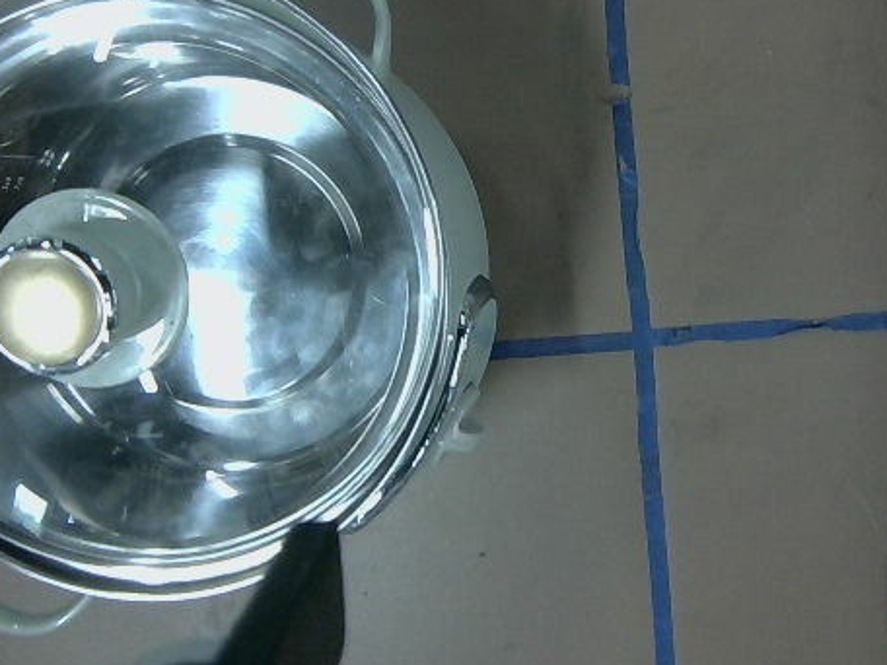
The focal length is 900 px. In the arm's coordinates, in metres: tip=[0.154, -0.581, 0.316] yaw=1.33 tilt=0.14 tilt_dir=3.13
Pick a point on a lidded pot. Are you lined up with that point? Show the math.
Lidded pot: at (446, 226)
Going straight down, the gripper lands at: (589, 335)
Offset right in the image ≈ -0.056 m
Offset up in the image ≈ 0.057 m
Image right, in the arm's axes = (cos(yaw), sin(yaw)) = (cos(1.33), sin(1.33)) = (0.238, 0.971)
Image up, in the arm's axes = (-sin(yaw), cos(yaw)) = (-0.971, 0.238)
Move = offset right × image right + offset up × image up = -0.056 × (0.238, 0.971) + 0.057 × (-0.971, 0.238) = (-0.069, -0.041) m
Goal = tip + move = (0.154, -0.581) + (-0.069, -0.041) = (0.085, -0.622) m
Distance to move = √((-0.069)² + (-0.041)²) = 0.080 m
Lined up (within 0.02 m)? 0.080 ≥ 0.02, so no
